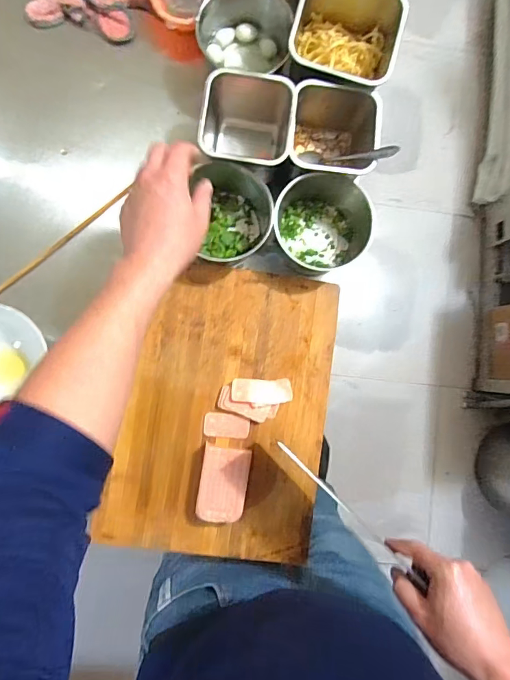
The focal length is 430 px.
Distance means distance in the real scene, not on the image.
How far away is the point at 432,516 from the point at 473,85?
1510 mm

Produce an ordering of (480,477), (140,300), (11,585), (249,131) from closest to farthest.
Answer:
(11,585)
(140,300)
(249,131)
(480,477)

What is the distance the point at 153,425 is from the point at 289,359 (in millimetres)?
213

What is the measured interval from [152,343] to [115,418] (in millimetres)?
244

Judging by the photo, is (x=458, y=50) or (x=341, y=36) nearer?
(x=341, y=36)

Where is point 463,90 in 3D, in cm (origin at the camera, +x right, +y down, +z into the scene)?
(73.6, -88.2, 156.6)

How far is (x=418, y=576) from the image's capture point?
0.46 metres

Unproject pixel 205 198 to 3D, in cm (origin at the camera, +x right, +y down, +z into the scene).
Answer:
(-5.5, -15.6, 48.2)

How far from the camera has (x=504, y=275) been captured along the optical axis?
4.860ft

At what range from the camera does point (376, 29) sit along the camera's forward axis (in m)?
0.62

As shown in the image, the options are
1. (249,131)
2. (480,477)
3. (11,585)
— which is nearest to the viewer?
(11,585)

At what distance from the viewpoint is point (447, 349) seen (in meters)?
1.60

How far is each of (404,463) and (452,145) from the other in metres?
1.14

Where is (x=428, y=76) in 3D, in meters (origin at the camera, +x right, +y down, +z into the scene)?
(0.614, -0.932, 1.563)

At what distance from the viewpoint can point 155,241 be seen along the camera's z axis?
424 millimetres

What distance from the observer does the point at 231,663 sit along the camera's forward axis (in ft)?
1.15

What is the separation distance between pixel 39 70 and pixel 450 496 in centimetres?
161.4

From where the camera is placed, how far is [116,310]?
391 mm

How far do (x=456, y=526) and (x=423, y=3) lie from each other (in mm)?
1797

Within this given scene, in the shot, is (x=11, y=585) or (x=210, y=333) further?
(x=210, y=333)

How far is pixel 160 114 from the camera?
2.178 feet

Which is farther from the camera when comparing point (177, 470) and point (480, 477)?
point (480, 477)

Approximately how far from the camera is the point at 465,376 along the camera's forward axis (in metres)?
1.58
